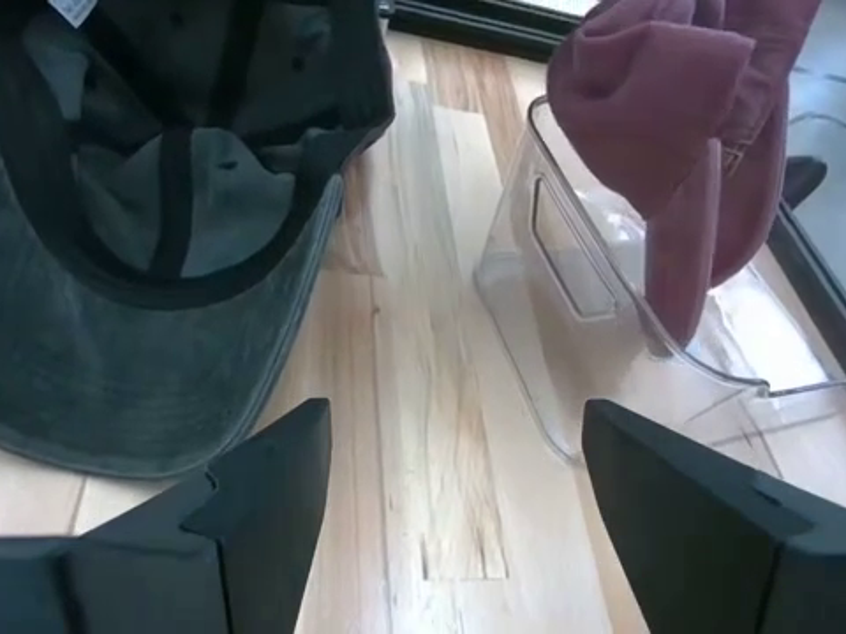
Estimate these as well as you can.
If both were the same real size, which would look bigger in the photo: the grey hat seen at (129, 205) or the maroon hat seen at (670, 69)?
The maroon hat.
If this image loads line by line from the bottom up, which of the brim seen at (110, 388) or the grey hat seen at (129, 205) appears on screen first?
The brim.
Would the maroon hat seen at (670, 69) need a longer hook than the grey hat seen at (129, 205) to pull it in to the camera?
No.
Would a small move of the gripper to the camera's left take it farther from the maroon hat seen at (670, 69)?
Yes.
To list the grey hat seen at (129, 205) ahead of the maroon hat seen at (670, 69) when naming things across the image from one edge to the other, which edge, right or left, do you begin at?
Left.
